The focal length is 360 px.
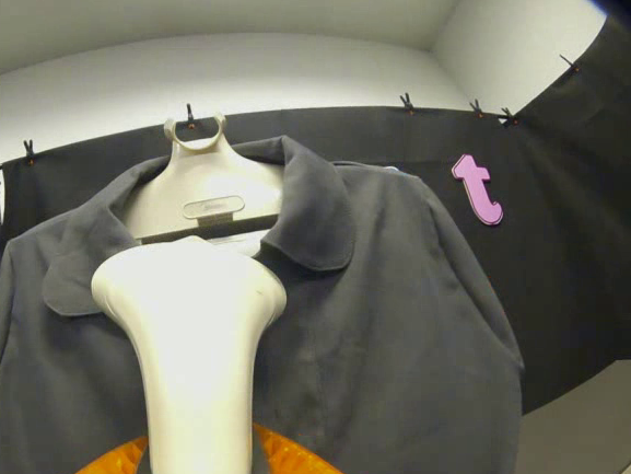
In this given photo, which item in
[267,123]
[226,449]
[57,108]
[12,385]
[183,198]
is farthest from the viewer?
[57,108]

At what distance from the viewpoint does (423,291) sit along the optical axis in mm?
288

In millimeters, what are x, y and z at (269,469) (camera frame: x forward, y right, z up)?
(93, -9, -85)

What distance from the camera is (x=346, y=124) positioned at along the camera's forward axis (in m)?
1.23

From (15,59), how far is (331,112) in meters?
2.17

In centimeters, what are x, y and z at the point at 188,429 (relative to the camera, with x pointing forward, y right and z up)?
(9.3, -3.7, -7.0)

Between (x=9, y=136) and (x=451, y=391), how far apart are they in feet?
7.46

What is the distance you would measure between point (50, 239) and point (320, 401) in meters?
0.27

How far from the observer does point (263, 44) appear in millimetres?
2141

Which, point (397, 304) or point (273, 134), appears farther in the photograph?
point (273, 134)

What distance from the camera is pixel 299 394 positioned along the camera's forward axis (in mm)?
224

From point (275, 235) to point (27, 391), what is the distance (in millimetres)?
224

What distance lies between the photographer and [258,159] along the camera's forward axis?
35.4 centimetres

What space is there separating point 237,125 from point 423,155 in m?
0.66

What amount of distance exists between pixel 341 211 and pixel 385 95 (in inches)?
85.19

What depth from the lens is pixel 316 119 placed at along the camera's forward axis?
1.21 metres

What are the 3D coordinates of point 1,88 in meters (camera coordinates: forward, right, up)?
(1.525, -1.933, 1.305)

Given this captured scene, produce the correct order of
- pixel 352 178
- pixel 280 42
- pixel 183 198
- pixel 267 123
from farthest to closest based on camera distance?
pixel 280 42 → pixel 267 123 → pixel 352 178 → pixel 183 198

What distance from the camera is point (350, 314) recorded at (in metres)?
0.26

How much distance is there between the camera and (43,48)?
1.57 m

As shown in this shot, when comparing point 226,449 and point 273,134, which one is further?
point 273,134

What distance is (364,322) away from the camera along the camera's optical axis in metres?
0.26

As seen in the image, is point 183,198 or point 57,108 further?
point 57,108
